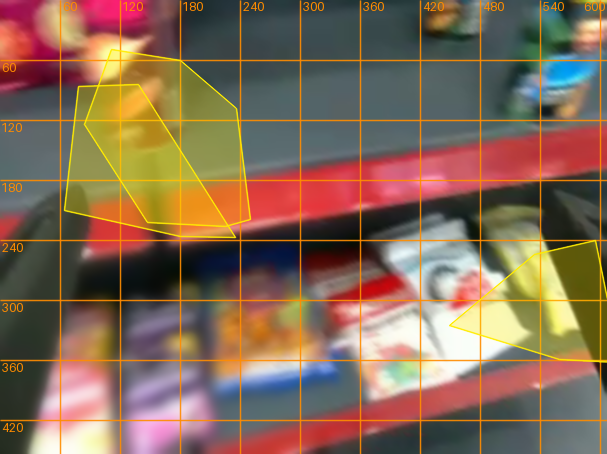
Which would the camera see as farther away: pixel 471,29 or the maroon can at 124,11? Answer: Pixel 471,29 is deeper.
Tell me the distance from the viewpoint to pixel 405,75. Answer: Roughly 59.8 centimetres.
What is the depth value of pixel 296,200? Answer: 47.5 centimetres from the camera.
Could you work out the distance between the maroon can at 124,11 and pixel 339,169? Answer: My estimate is 20.0 centimetres.
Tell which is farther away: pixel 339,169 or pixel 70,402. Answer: That's pixel 70,402.
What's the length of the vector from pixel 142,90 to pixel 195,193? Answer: About 9.0 centimetres apart.
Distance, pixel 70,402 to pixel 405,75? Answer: I get 56.1 centimetres.
